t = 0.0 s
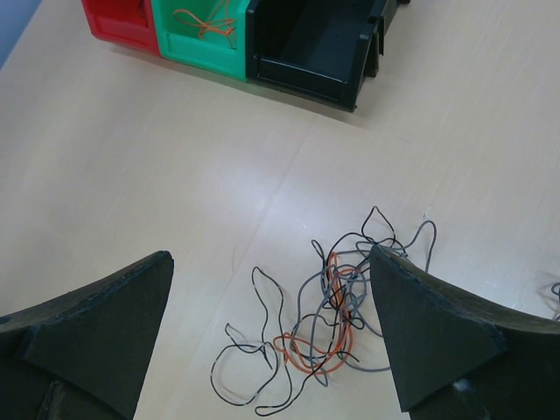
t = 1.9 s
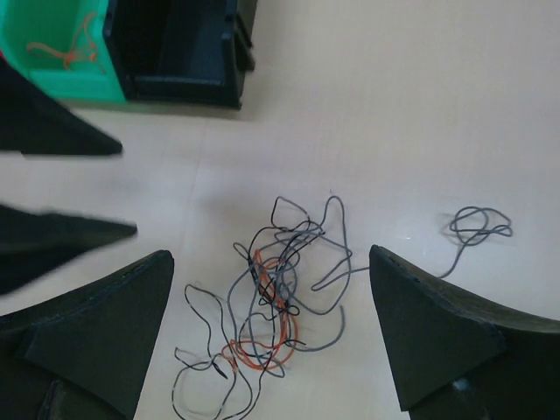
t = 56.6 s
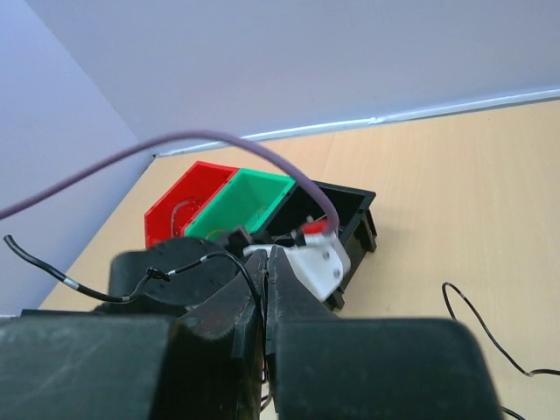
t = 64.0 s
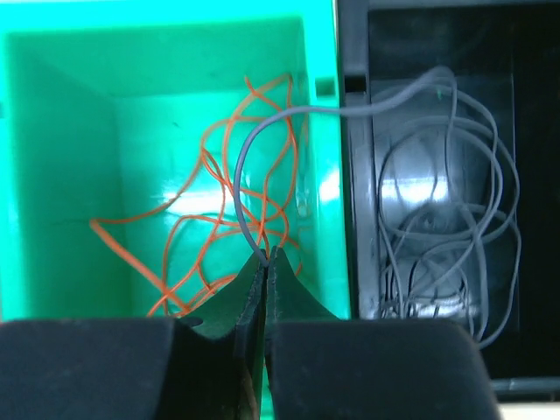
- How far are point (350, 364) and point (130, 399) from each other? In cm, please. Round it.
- 2 centimeters
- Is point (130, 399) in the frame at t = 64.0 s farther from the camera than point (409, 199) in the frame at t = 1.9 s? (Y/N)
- N
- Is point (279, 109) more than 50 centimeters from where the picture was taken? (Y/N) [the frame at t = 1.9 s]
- N
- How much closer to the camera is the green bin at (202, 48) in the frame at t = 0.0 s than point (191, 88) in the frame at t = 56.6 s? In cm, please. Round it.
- 39 centimeters
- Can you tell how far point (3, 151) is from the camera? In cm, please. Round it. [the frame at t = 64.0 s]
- 15 centimeters
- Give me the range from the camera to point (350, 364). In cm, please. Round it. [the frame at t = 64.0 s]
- 3 centimeters
